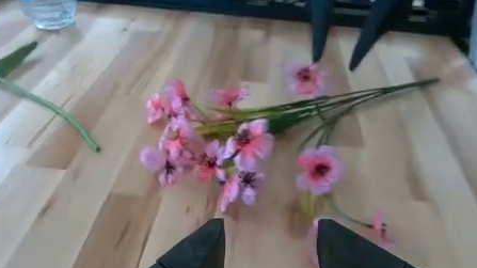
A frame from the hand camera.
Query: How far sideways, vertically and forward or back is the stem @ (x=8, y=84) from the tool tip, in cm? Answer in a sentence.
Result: The TCP reaches the stem @ (x=8, y=84) after a tool-frame translation of 26.9cm left, 2.3cm up and 28.9cm forward.
